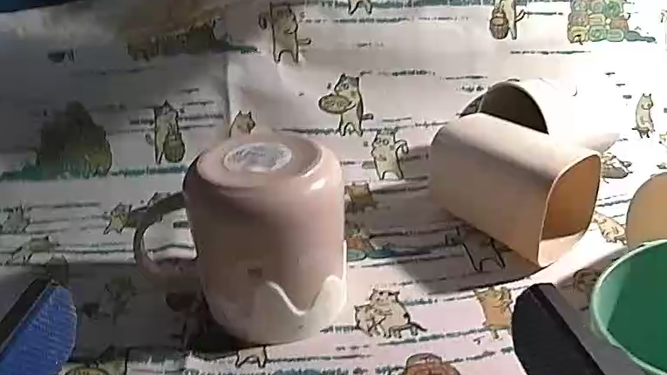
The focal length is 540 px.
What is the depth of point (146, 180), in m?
0.447
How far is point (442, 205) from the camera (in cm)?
36.5
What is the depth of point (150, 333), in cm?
28.2
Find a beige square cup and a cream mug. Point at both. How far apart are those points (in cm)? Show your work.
Beige square cup: at (521, 184), depth: about 29.2 cm
Cream mug: at (265, 201), depth: about 24.2 cm
Offset in the image plane: about 14.7 cm
Depth offset = 29.2 - 24.2 = 5.0 cm
Distance = sqrt(offset in the image plane^2 + depth offset^2) = sqrt(14.7^2 + 5.0^2) = 15.5 cm
